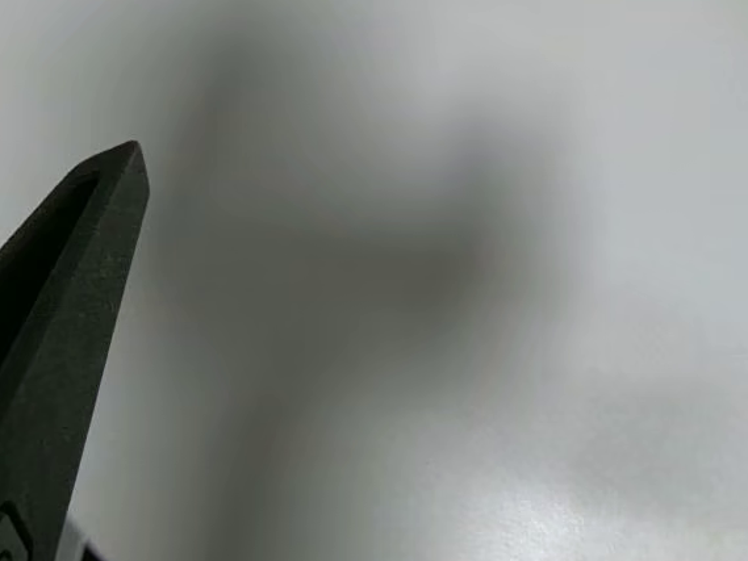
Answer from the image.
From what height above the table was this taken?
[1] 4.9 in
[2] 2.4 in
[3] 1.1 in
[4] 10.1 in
4
